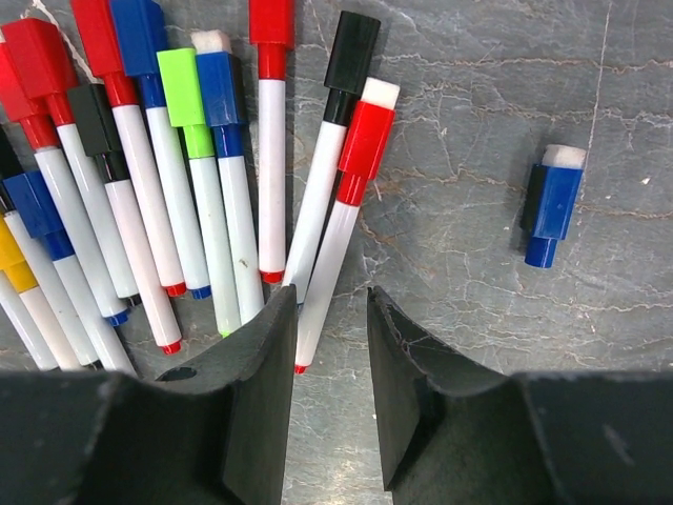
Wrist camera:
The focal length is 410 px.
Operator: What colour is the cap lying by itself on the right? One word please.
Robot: Blue
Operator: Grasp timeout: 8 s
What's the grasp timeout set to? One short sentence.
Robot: The grasp timeout is set to 8 s.
Operator: In this picture, how far from the camera is the loose cap located at (552, 204)? Roughly is fine.
Robot: 13 cm
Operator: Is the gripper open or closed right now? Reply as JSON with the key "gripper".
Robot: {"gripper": "open"}
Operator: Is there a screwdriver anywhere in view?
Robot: No, there isn't one.
